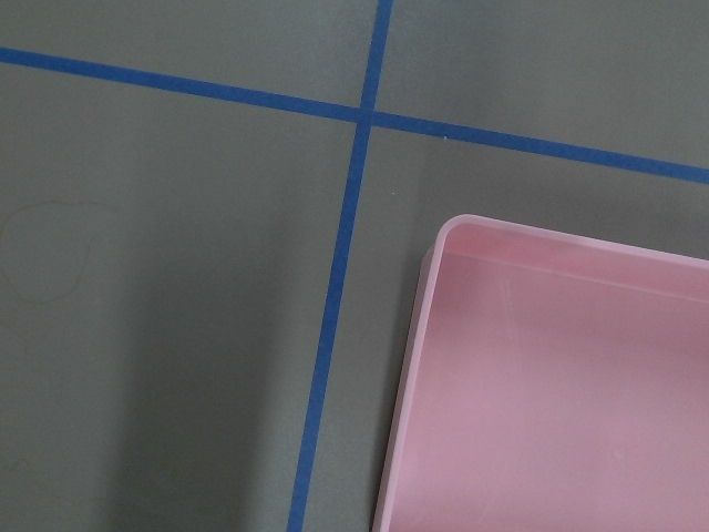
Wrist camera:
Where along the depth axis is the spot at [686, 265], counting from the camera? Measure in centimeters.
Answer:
26
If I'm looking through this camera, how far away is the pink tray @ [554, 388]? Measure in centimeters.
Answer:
35
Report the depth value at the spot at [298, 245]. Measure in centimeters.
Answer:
35
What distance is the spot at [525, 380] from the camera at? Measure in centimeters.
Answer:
35
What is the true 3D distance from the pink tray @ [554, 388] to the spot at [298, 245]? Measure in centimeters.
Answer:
20
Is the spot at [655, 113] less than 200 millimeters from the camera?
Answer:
no
